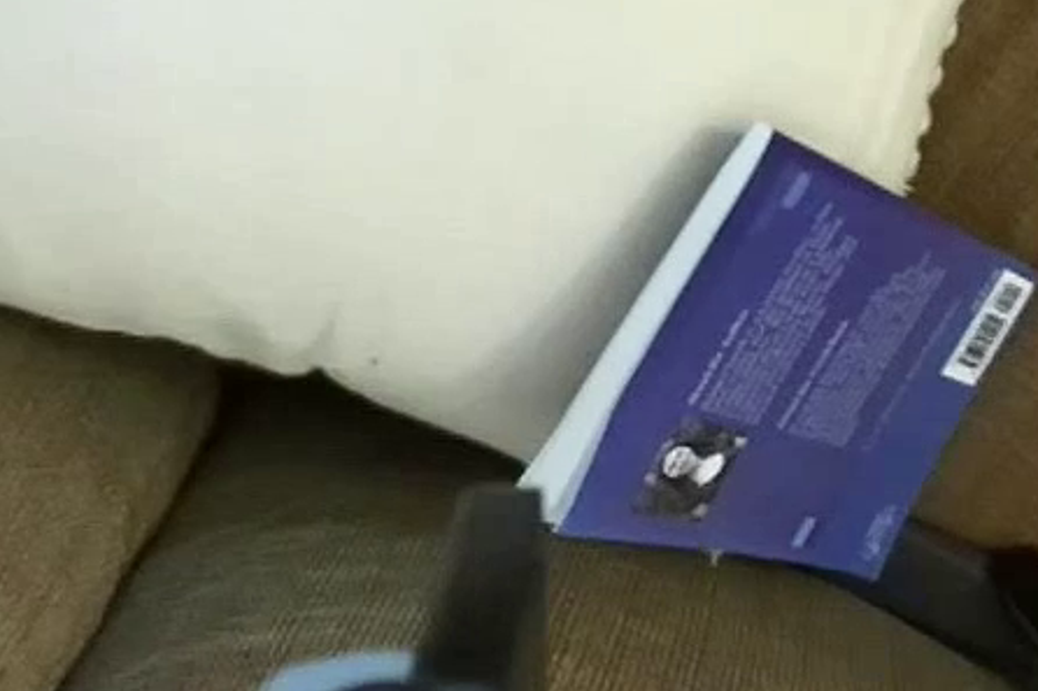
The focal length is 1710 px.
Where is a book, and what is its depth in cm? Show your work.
Pixel: (792, 375)
Endpoints: (687, 549), (886, 189)
Size in the image = sqrt((886 - 687)**2 + (549 - 189)**2) = 411 px
True size ~ 15.5 cm
Distance = focal length * true size / size in the image = 1710 * 15.5 / 411 = 64.5 cm
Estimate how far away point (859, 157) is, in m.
0.605
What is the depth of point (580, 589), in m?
0.657
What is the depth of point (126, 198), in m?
0.561
